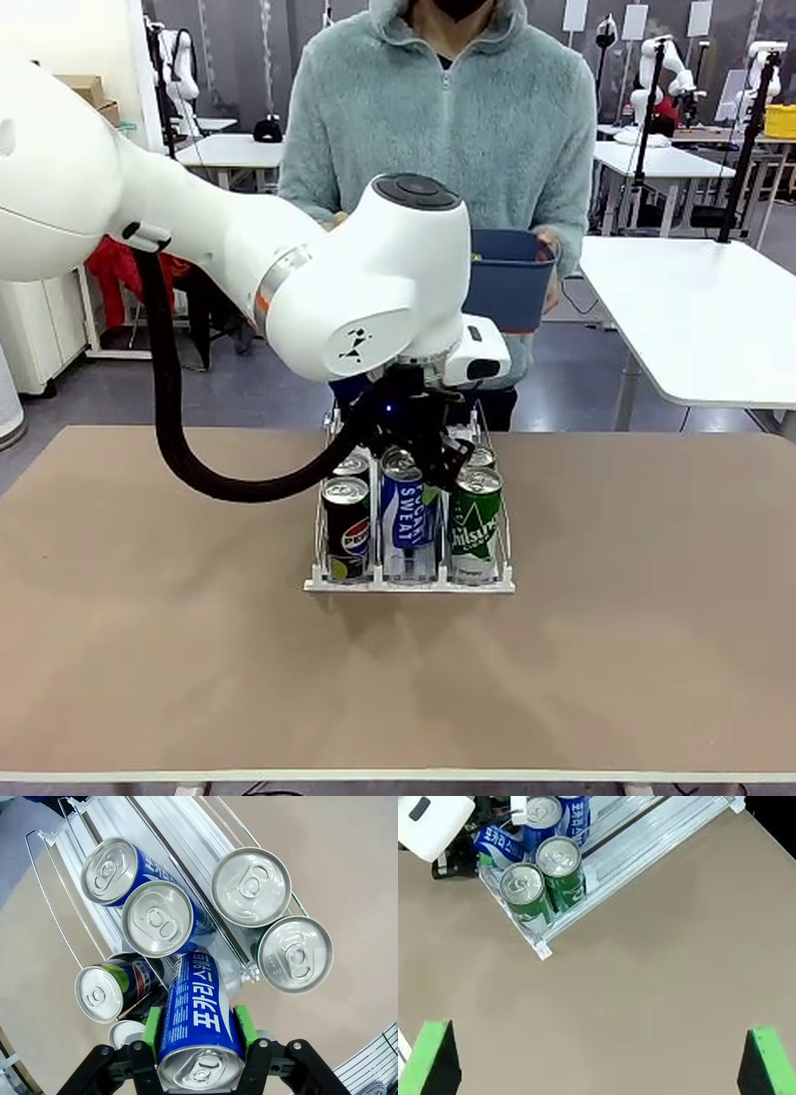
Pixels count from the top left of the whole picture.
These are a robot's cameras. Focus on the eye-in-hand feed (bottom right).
Looking through the camera, the spot at pixel <422, 812> is about 410 mm away.
Measured in 3D, the distance from the spot at pixel <766, 839> to the brown table located at <711, 950> is 192 mm.
Behind the spot at pixel <446, 817>, at a greater camera distance, sits the brown table located at <711, 950>, by 295 mm.
